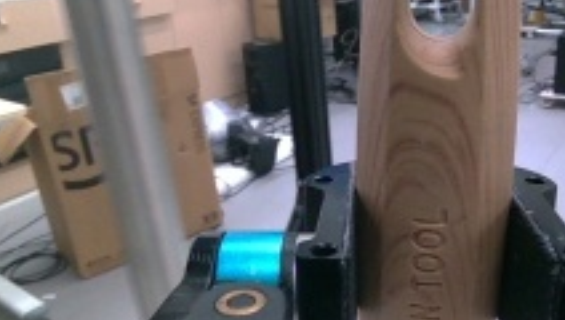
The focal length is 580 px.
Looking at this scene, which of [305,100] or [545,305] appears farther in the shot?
[305,100]

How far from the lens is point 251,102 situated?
11.449 ft

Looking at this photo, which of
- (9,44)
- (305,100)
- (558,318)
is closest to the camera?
(558,318)

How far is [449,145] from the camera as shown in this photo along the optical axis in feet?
0.276

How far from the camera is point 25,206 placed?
2.584m

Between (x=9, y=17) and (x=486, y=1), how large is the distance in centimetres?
279.8

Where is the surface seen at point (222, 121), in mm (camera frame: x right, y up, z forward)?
(-262, 174, 2722)

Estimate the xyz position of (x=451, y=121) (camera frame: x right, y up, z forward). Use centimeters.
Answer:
(2.5, 0.6, 8.3)

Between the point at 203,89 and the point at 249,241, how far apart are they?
3355 millimetres

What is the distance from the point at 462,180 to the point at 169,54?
6.384 ft

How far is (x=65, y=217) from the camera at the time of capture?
6.233 ft

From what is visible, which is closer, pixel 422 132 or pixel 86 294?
pixel 422 132

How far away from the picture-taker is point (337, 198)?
0.304 feet

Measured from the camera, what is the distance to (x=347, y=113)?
3.461 m

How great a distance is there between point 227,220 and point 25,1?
1.279 m

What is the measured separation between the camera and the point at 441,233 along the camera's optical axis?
0.287ft

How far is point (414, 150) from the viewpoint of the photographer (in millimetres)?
86

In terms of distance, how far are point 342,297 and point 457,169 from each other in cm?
2.6

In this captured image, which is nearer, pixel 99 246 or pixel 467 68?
pixel 467 68

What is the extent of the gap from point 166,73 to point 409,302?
194.4cm

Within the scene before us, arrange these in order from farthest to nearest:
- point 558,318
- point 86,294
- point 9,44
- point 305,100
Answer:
1. point 9,44
2. point 86,294
3. point 305,100
4. point 558,318

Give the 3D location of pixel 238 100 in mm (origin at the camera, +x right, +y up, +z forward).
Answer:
(-252, 361, 3612)

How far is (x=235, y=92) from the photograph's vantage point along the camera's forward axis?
358.2cm
